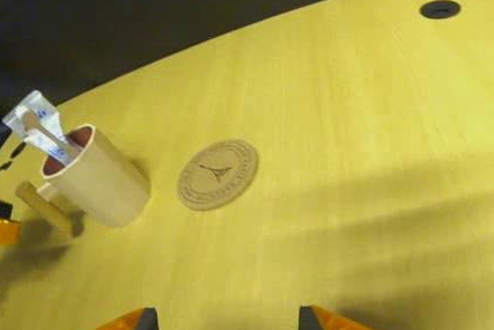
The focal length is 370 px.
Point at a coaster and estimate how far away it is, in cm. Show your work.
Pixel: (220, 173)
Endpoints: (178, 195), (257, 155)
Span in the image = sqrt((257 - 178)^2 + (195 - 155)^2) = 89 px
Actual span: about 9.2 cm
Depth = focal length * actual span / span in the image = 370 * 9.2 / 89 = 38.2 cm
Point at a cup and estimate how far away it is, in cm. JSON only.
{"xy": [101, 181], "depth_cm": 35.4}
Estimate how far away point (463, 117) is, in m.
0.255
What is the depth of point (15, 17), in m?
0.560
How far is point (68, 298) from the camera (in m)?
0.345
